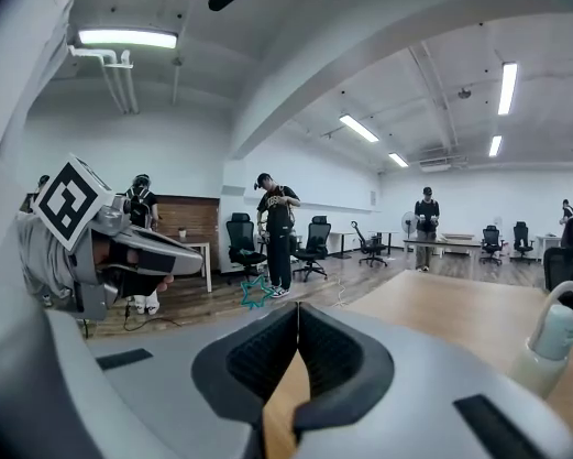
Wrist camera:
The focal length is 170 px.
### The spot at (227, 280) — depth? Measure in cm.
Roughly 269.5 centimeters.

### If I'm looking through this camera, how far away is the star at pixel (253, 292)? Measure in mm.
It's roughly 2279 millimeters from the lens.

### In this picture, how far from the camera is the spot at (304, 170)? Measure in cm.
It's about 363.4 centimeters away.

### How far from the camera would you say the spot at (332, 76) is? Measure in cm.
Estimated at 92.5 centimeters.

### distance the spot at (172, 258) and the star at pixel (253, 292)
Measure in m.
The distance is about 2.289 meters.

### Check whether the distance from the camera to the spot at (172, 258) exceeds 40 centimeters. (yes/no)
No

